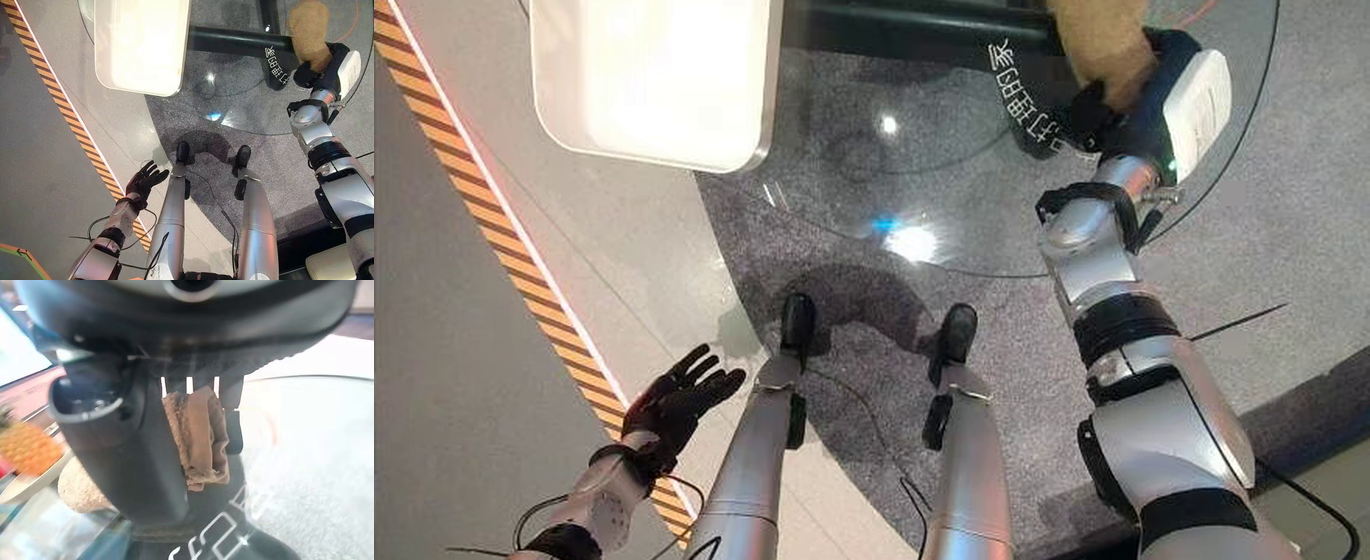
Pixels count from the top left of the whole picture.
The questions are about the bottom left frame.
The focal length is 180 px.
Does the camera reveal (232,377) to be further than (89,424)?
Yes

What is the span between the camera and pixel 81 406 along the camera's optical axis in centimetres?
5.0

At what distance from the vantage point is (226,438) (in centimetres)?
9.7

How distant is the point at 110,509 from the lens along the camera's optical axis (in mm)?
159

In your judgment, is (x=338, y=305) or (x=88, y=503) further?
(x=88, y=503)

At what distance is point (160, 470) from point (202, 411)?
0.039 meters

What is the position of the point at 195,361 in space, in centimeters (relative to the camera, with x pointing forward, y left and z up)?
(6.0, -0.3, 2.2)

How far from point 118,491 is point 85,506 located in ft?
0.286

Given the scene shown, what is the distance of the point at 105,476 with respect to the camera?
0.200 ft

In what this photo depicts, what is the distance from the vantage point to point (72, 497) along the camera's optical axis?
0.440 ft

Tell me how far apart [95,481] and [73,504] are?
95mm

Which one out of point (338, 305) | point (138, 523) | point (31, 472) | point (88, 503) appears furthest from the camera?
point (31, 472)

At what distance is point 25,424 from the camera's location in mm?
345

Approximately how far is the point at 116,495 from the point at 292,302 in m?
0.084

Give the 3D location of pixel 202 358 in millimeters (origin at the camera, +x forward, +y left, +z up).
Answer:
(59, -5, 23)

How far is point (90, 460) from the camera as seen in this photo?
0.057m

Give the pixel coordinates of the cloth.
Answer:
(202, 438)

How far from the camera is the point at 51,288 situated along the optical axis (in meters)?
0.039
